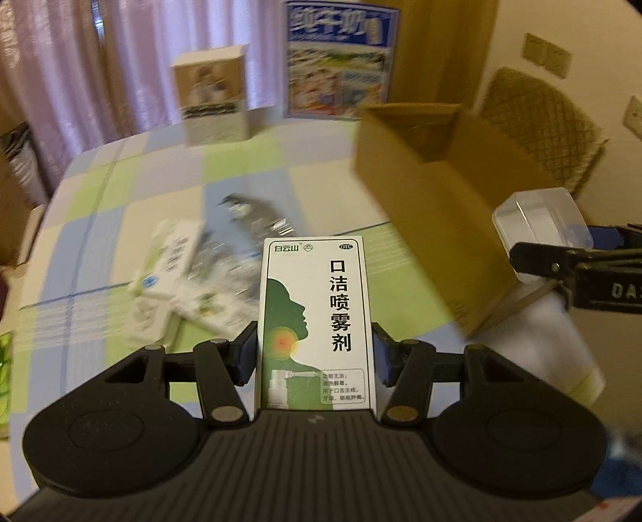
Along the camera's viewing axis, the point at x=246, y=121 is 53.4 centimetres out.
Along the camera's viewing axis, the point at x=407, y=48 is 64.2 centimetres out.
Along the camera's viewing axis, the point at x=371, y=151 is 41.3 centimetres out.
Along the camera's viewing axis, the point at x=191, y=63 is 41.3 centimetres out.
Along the camera's viewing axis, the point at x=506, y=284 is 23.1 centimetres out.
